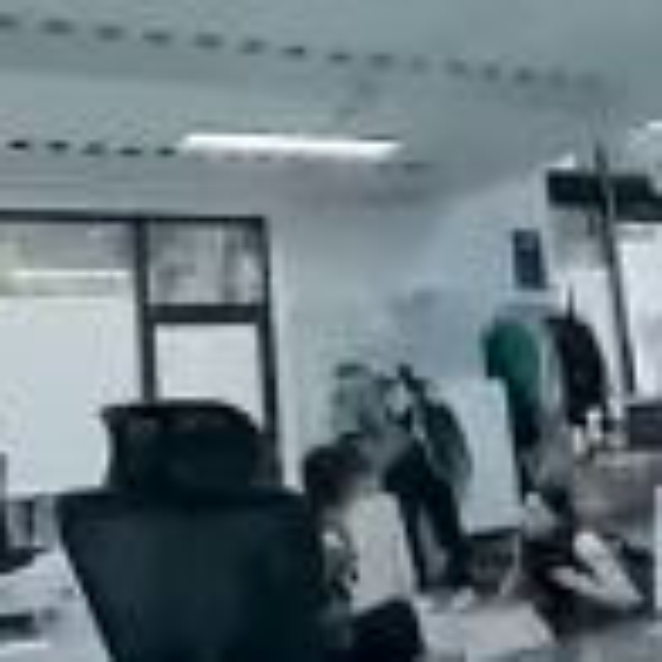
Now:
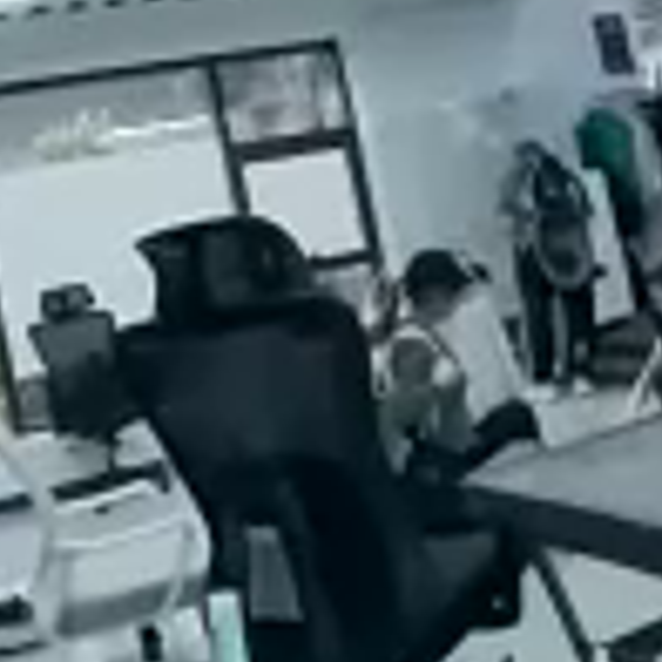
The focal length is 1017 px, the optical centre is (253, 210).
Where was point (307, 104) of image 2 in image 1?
[220, 274]
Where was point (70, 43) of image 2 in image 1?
[6, 179]
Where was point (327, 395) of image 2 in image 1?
[276, 588]
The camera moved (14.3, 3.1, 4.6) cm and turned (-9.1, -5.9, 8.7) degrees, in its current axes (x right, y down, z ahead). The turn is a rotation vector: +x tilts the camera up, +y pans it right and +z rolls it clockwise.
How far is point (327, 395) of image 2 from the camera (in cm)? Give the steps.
In image 1: (276, 588)
Lens distortion: too large to triangulate
Estimated depth: about 144.7 cm
